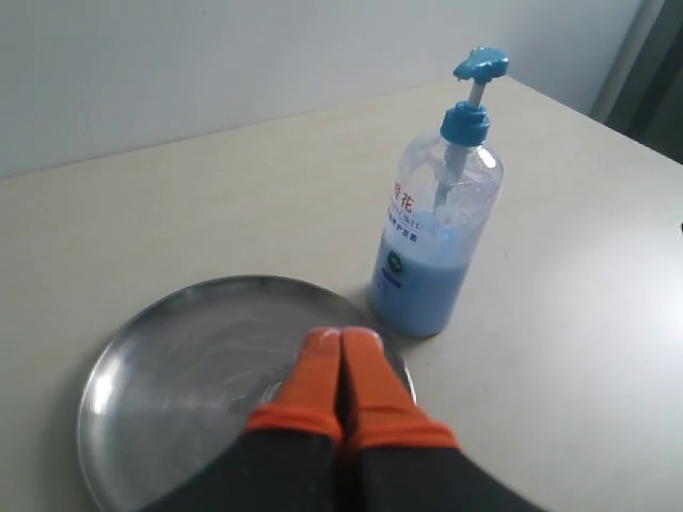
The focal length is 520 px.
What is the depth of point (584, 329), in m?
0.53
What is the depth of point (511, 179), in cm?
74.3
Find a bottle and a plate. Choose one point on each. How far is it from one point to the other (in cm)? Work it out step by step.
Bottle: pixel (446, 186), depth ≈ 40.1 cm
Plate: pixel (174, 386), depth ≈ 42.2 cm
Gap in the image plane ≈ 26.6 cm
Depth gap = 42.2 − 40.1 = 2.1 cm
Total distance = √(gap in the image plane² + depth gap²) = √(26.6² + 2.1²) = 26.7 cm
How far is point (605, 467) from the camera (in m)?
0.42
